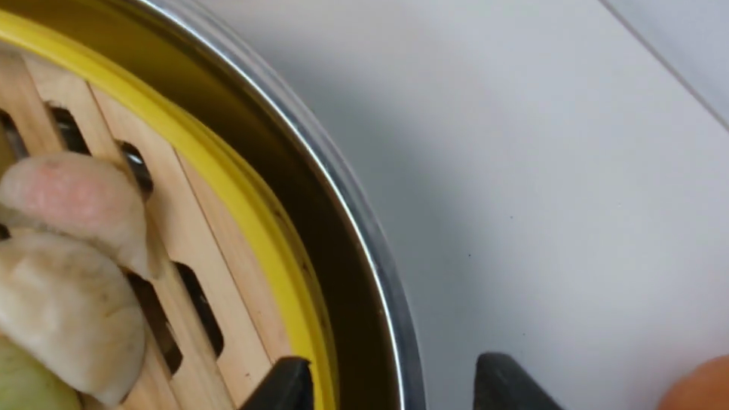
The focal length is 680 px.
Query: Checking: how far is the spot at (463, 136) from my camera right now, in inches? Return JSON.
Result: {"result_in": 10.5}
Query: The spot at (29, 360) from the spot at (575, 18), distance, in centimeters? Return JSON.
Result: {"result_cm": 23.0}
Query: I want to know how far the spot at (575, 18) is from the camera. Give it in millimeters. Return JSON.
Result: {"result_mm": 279}
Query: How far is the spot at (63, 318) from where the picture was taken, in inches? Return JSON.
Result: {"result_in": 6.8}
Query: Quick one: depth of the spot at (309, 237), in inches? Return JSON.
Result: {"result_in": 7.3}
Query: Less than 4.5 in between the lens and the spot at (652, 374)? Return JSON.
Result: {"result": false}
